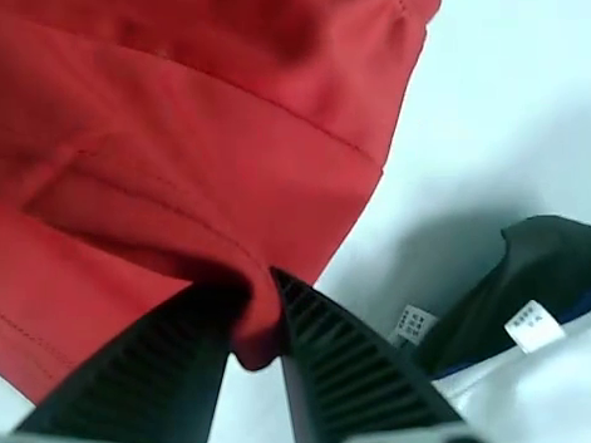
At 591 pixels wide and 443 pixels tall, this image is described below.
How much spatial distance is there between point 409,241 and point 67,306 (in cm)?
14.0

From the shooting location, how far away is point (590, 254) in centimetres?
23.1

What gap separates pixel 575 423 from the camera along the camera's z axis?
0.19 m

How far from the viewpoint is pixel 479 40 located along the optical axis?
0.801ft

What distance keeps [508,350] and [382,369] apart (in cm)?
11.7

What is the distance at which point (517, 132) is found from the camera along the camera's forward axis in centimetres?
25.7

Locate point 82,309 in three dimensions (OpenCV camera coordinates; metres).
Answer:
(-0.076, 0.031, 0.204)

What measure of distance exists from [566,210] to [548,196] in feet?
0.04

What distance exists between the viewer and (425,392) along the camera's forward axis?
91mm

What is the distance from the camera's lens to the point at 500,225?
0.26 meters

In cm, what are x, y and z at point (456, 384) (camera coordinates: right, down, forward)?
(5.4, 5.5, 19.3)

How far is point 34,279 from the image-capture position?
0.20 metres

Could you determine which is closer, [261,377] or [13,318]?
[13,318]

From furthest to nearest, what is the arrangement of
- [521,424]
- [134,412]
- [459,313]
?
[459,313]
[521,424]
[134,412]

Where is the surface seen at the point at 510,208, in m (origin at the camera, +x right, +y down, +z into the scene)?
(0.098, -0.006, 0.261)

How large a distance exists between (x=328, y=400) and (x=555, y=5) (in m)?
0.23

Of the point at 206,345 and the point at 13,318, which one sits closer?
the point at 206,345

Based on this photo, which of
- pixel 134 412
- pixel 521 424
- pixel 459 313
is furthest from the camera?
pixel 459 313

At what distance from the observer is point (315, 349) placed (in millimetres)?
104

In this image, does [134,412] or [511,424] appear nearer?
[134,412]

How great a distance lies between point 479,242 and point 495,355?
0.07 m

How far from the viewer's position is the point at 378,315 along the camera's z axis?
248mm

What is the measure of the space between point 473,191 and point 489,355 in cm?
7.5
